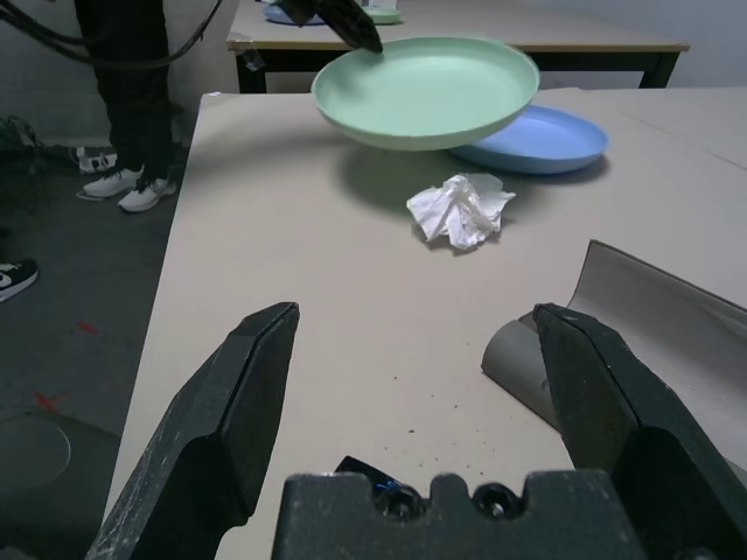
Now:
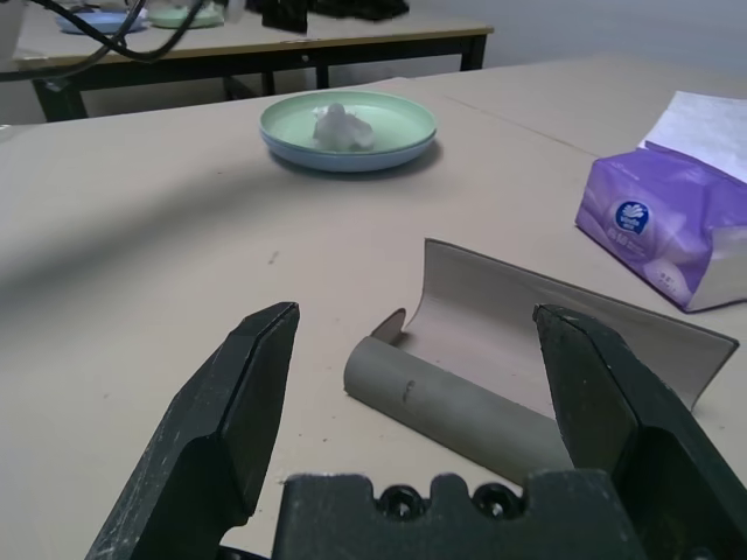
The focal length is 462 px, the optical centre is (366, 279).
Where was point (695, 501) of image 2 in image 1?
on the gripper
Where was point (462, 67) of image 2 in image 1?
[642, 84]
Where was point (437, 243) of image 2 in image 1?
[602, 246]
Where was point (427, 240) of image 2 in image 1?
[592, 242]
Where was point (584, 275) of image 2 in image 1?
out of view
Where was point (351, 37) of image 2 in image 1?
[526, 44]
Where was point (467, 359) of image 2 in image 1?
hidden
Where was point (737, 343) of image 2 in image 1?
out of view
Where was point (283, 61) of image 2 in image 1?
hidden
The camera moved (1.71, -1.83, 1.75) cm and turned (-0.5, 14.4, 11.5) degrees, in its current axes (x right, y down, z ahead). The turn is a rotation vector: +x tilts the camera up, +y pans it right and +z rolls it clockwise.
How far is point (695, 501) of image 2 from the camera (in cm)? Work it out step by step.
Match in image 1: it moves with the camera, so can't triangulate
Estimated depth ≈ 6.8 cm
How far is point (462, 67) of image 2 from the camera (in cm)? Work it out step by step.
Match in image 1: (642, 84)
Lens distortion: small
Corrected for the turn = (642, 84) rotated by (0.5, -14.4, -11.5) degrees = (465, 63)
Shift in y = 63 − 67 = -4 px, too small to triangulate
Estimated depth ≈ 137.9 cm
